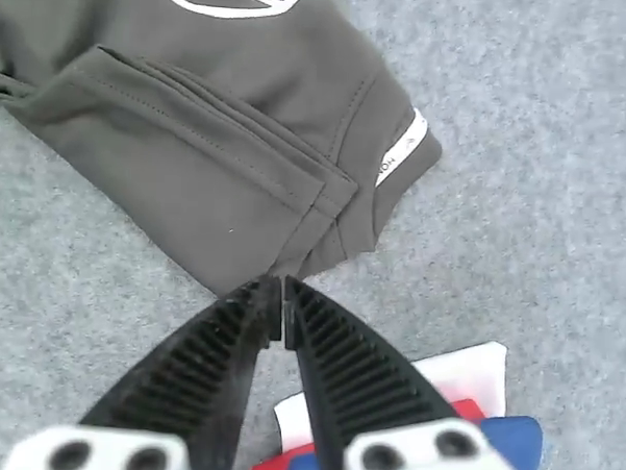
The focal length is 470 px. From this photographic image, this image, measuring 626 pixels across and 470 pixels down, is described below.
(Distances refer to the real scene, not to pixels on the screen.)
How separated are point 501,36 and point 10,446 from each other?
33.1 cm

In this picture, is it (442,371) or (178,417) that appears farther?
(442,371)

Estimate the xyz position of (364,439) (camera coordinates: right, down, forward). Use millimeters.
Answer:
(8, 32, 76)

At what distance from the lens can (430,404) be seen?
3.45 inches

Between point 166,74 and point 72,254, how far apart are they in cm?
9.6

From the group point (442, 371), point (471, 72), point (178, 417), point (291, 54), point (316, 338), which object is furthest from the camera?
point (442, 371)

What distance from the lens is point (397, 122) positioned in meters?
0.240

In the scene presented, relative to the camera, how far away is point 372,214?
25.2cm

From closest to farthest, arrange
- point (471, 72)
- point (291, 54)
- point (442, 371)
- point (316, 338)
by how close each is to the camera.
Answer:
1. point (316, 338)
2. point (291, 54)
3. point (471, 72)
4. point (442, 371)

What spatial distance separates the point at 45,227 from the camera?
0.219 metres

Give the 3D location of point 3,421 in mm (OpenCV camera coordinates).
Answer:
(-160, 96, 244)

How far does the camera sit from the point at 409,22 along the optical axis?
0.226 meters

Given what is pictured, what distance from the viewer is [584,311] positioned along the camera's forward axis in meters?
0.305

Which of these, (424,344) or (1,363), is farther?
(424,344)

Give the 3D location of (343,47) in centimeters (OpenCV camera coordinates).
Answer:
(1.4, -8.9, 22.3)

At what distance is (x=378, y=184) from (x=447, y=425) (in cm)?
17.8

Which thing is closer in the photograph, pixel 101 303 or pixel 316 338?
pixel 316 338

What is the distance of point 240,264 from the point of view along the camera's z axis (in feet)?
0.800

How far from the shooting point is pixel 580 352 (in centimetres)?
31.5

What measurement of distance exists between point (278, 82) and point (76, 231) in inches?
4.65

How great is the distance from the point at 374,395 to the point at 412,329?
0.195 meters

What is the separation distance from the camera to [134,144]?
0.215 meters

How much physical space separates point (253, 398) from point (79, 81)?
0.607 feet
